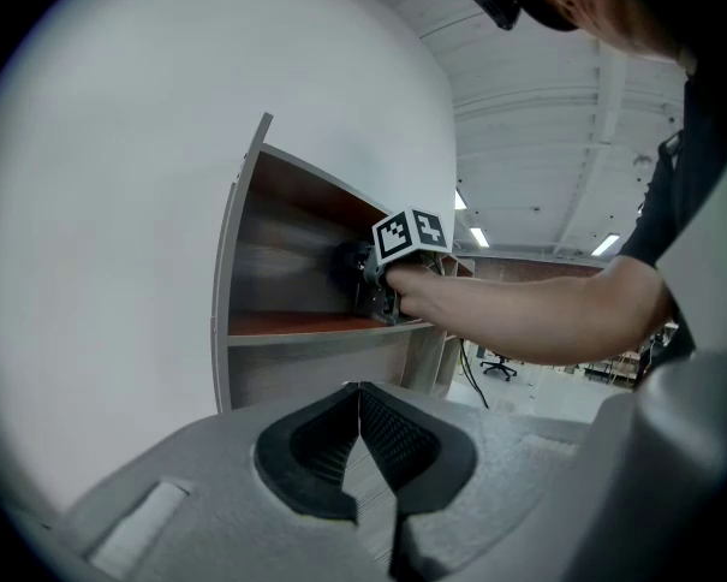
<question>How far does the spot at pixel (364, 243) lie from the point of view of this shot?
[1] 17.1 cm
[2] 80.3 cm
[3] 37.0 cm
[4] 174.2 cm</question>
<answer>[3]</answer>
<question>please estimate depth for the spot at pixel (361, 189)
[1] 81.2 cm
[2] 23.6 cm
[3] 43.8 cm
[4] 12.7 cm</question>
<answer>[3]</answer>
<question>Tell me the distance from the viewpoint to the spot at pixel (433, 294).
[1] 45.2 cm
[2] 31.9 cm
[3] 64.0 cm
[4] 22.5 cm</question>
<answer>[4]</answer>
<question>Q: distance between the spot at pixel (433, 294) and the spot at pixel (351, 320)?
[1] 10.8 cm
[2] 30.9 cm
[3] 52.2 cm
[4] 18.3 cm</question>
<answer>[4]</answer>
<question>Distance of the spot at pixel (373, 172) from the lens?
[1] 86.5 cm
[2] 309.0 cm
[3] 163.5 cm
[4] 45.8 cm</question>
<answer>[4]</answer>
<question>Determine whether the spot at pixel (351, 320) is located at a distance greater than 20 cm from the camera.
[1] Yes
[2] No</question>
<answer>[1]</answer>
